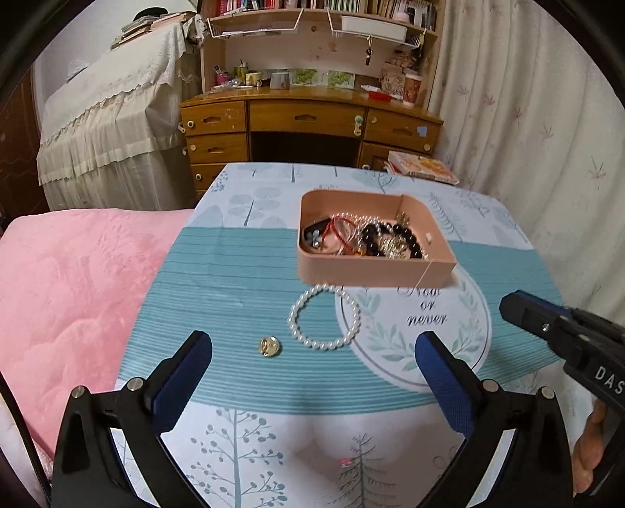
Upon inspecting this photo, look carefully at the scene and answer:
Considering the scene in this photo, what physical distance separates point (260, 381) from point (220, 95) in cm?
115.8

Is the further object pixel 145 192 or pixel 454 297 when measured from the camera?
pixel 145 192

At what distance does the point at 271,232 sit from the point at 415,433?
0.288 metres

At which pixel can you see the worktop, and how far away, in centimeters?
(234, 265), 27.6 centimeters

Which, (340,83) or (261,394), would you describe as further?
(340,83)

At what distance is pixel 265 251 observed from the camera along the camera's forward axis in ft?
0.962

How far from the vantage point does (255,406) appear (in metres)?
0.174

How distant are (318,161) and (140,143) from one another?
3.231 feet

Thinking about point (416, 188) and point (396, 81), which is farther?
point (396, 81)

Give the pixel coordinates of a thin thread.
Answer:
(424,273)

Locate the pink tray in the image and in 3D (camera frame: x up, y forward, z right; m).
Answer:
(374, 270), at (-0.005, 0.244, 0.067)

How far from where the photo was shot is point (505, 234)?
0.364 meters

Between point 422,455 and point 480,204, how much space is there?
50.3 cm

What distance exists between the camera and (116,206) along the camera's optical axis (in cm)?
108.0

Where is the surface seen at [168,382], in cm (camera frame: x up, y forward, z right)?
(-4.2, 6.7, -5.1)

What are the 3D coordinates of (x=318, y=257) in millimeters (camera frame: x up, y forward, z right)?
(7, 230, 7)

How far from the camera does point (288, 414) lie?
6.73 inches

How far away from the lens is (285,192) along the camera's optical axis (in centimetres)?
38.6

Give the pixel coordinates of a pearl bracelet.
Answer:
(324, 316)

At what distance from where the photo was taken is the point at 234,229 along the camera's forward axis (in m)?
0.319

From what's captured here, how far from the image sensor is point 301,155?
4.188 ft
